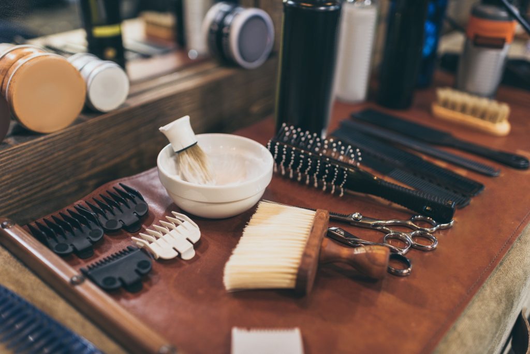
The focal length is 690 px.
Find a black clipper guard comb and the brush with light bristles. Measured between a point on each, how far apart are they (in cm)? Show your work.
Black clipper guard comb: pixel (69, 233), depth ≈ 62.9 cm
Brush with light bristles: pixel (293, 250), depth ≈ 59.0 cm
Offset across the image ≈ 20.4 cm
Depth offset = 62.9 − 59.0 = 3.9 cm
Straight-line distance = √(offset across the image² + depth offset²) = √(20.4² + 3.9²) = 20.8 cm
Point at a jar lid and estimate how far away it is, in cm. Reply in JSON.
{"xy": [45, 92], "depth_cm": 67.8}
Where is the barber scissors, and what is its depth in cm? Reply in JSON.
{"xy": [397, 234], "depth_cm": 66.2}
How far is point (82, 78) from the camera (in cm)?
70.6
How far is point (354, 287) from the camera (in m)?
0.608
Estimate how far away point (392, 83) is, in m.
0.935
